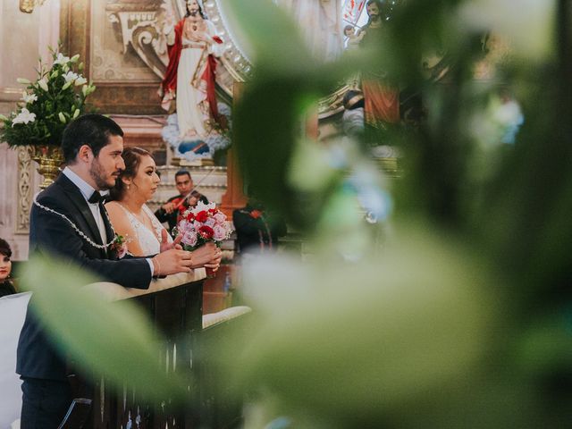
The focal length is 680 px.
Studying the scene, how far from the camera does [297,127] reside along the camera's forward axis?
22 centimetres

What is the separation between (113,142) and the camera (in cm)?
253

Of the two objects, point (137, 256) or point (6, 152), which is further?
point (6, 152)

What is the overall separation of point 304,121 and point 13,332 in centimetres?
258

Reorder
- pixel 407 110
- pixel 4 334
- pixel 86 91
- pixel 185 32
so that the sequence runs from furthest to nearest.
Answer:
1. pixel 185 32
2. pixel 86 91
3. pixel 4 334
4. pixel 407 110

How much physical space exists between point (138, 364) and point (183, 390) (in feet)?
0.10

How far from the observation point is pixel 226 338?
32 cm

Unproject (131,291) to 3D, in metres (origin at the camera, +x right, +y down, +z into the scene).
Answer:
(-0.43, 0.21, 1.87)

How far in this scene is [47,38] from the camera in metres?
8.45

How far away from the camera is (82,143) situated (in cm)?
246

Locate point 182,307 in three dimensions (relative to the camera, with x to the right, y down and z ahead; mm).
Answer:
(-374, 338, 2445)

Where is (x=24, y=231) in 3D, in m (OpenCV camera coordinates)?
(-3.20, 0.21, 8.27)

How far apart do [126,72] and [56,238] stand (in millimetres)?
6837

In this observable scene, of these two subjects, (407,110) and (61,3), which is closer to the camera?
(407,110)

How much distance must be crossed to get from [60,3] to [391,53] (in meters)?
9.12

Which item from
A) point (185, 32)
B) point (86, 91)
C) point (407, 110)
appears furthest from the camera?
point (185, 32)

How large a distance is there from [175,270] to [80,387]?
28.4 inches

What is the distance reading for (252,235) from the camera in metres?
0.25

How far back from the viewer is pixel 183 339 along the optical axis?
2400 millimetres

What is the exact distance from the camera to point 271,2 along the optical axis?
0.22 metres

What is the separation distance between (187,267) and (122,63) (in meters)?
6.74

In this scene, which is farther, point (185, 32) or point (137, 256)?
point (185, 32)

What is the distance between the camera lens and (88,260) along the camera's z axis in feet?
6.95
